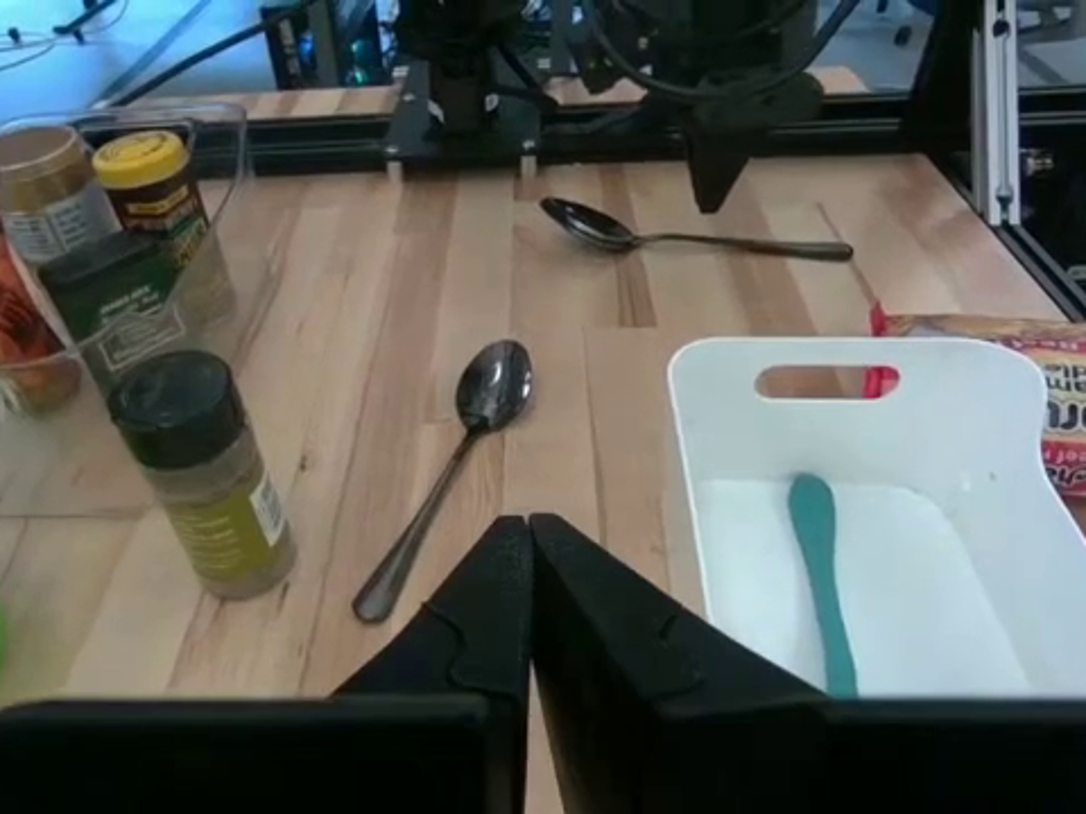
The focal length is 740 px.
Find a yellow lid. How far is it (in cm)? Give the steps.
Position in the image: (139, 159)
Edges: (97, 169), (184, 147)
Size in pixels = √((184 - 97)² + (169 - 147)²) = 90 px
Physical size ≈ 4.7 cm
Depth = focal length · physical size / size in pixels = 740 · 4.7 / 90 = 38.6 cm
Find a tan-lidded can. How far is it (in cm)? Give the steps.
Position in the image: (53, 204)
Edges: (0, 209), (92, 166)
Size in pixels = √((92 - 0)² + (209 - 166)²) = 102 px
Physical size ≈ 5.3 cm
Depth = focal length · physical size / size in pixels = 740 · 5.3 / 102 = 38.5 cm
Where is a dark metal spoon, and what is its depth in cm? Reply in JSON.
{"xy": [496, 383], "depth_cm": 38.3}
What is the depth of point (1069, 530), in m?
0.251
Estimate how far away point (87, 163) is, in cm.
40.7
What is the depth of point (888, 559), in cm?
30.9
